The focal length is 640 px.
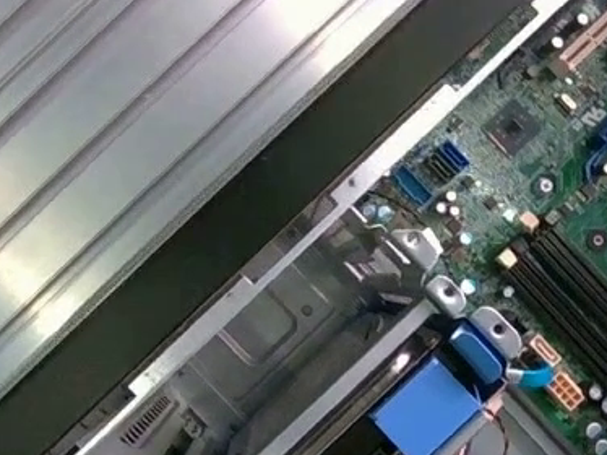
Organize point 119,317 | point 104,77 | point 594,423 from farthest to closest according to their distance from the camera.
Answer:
point 104,77 > point 594,423 > point 119,317

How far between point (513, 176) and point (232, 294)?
20.8 centimetres

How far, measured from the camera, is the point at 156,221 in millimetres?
343

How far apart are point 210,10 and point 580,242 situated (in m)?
0.229

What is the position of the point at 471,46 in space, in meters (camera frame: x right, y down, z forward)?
(0.045, -0.048, 0.177)

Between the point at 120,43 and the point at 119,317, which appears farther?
the point at 120,43

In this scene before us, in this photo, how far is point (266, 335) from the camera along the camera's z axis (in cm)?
33.9

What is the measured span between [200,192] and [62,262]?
0.273ft

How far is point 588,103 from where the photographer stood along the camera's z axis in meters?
0.337

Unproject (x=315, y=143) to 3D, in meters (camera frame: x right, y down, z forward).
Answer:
(0.003, -0.022, 0.173)

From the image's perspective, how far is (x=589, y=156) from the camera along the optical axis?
334 mm

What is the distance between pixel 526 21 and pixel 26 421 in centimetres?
17.5

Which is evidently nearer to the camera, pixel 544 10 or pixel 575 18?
pixel 544 10

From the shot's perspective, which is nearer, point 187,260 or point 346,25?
point 187,260

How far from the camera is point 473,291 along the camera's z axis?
1.075 ft

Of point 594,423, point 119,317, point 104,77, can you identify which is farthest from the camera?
point 104,77

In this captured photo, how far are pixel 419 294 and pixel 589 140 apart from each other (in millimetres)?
188

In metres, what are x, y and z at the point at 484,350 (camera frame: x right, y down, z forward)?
(0.051, 0.035, 0.180)

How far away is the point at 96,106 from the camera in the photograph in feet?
1.135

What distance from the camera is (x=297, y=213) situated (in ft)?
0.564

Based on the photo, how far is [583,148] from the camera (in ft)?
1.102

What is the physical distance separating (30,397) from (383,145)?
0.117 m

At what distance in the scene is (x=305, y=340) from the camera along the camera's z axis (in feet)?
1.109
